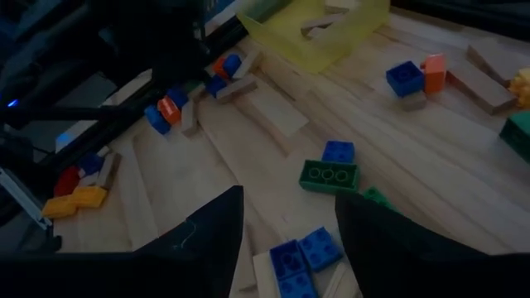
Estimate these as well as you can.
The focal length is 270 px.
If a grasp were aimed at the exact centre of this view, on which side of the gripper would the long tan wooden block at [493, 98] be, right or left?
right

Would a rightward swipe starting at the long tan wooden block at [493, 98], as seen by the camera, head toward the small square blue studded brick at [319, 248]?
no

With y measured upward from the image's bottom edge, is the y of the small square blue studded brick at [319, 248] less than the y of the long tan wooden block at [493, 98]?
yes

